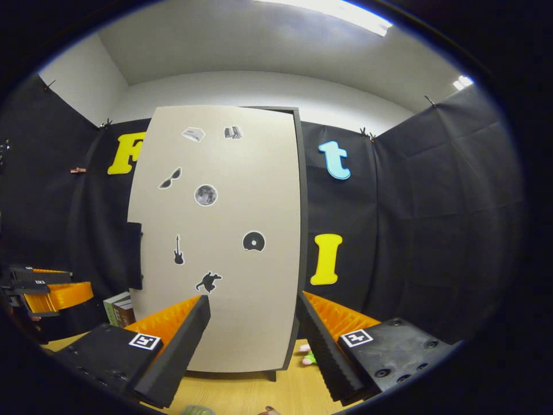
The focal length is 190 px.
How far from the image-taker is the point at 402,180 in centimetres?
87.0

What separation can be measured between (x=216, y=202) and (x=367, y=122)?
1.41 m

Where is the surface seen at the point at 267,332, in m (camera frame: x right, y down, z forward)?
(-0.007, 0.306, 0.316)

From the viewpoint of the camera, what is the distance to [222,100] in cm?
99.5

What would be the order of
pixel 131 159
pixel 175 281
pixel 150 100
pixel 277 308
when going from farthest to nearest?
pixel 150 100 → pixel 131 159 → pixel 277 308 → pixel 175 281

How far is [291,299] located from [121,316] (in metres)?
0.58

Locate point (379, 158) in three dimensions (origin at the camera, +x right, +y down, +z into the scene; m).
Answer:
(0.698, -0.366, 1.058)

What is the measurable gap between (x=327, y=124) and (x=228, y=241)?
3.722 ft

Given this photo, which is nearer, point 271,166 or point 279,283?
point 279,283

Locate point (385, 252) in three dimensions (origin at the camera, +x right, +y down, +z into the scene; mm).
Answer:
(636, 283, 910)

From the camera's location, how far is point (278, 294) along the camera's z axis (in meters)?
0.34

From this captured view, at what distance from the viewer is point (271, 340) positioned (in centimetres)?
31.2

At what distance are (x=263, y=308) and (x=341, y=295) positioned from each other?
753 mm

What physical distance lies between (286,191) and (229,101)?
1017mm

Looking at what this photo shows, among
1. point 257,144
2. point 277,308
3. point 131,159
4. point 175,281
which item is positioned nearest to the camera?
point 175,281

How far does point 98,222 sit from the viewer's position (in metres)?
0.66

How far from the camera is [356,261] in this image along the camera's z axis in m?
0.93

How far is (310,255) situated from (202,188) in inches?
27.43

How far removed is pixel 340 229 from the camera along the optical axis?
0.94 metres

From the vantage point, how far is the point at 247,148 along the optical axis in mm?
389

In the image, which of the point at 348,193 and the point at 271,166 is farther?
the point at 348,193

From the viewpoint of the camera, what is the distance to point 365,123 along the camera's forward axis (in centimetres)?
118.7

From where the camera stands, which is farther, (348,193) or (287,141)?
(348,193)
